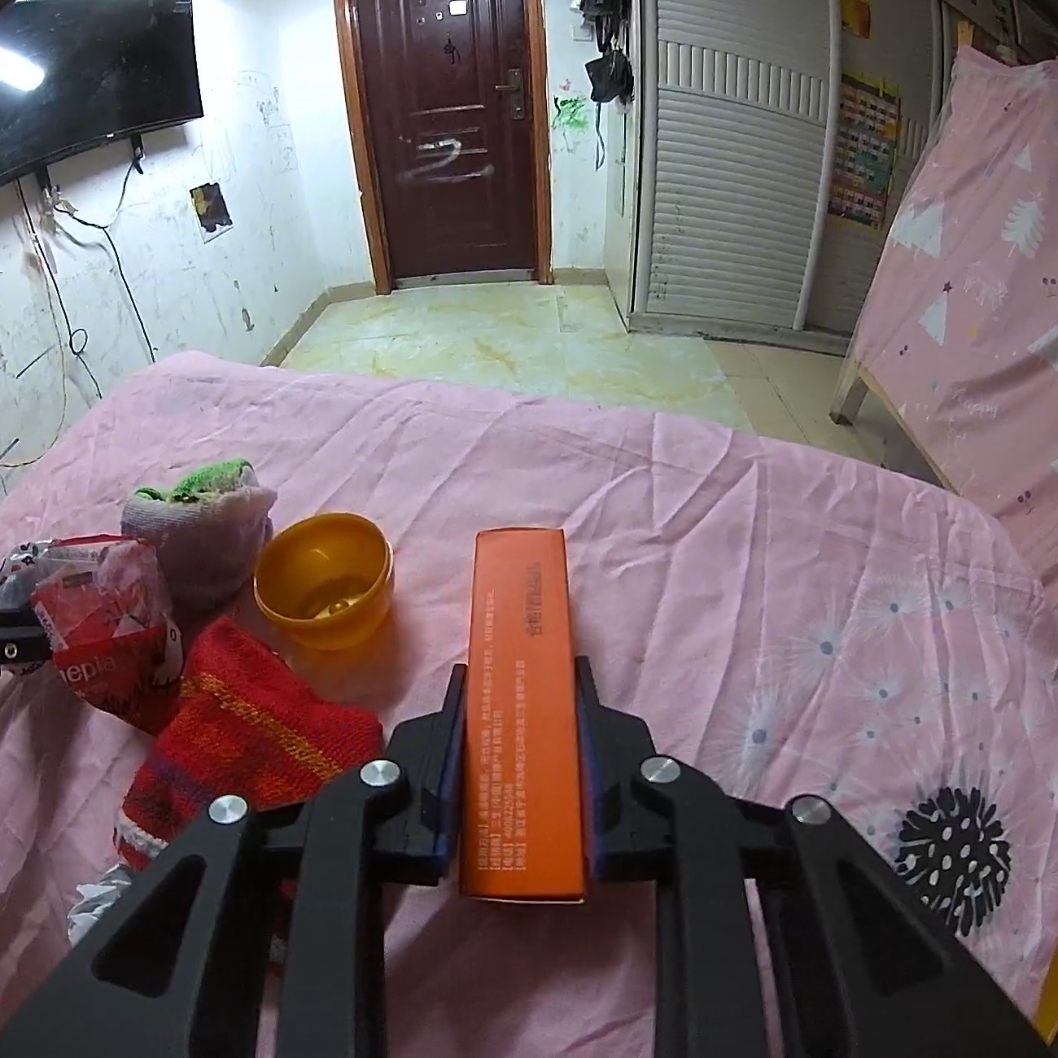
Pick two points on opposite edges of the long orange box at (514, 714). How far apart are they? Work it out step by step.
Real span ≈ 2.2 cm
Endpoints: (465, 714), (574, 714)
Apparent span = 574 - 465 = 109 px
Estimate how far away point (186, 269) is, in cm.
113.6
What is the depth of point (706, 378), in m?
1.617
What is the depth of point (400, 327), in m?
1.948
